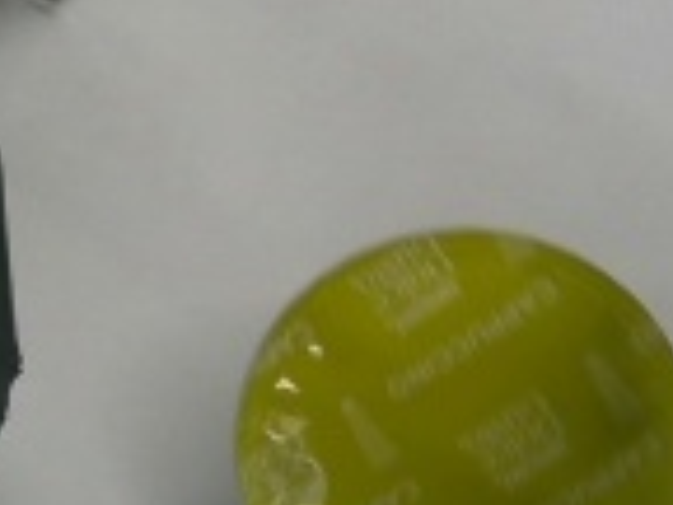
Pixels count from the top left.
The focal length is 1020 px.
Out of pixel (x=399, y=455) and pixel (x=530, y=63), closest to the camera is pixel (x=399, y=455).
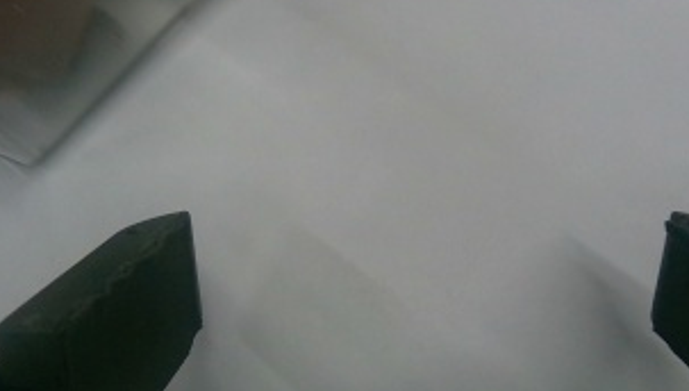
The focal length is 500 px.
Out of pixel (x=285, y=121) and pixel (x=667, y=273), closest to the camera is pixel (x=667, y=273).
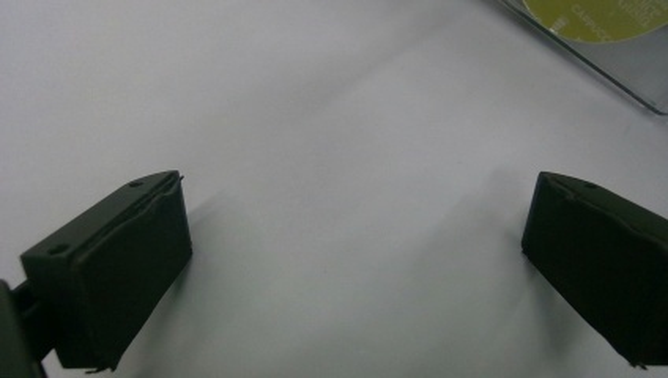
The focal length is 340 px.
Out of pixel (x=634, y=292) and pixel (x=630, y=120), closest to the camera is pixel (x=634, y=292).
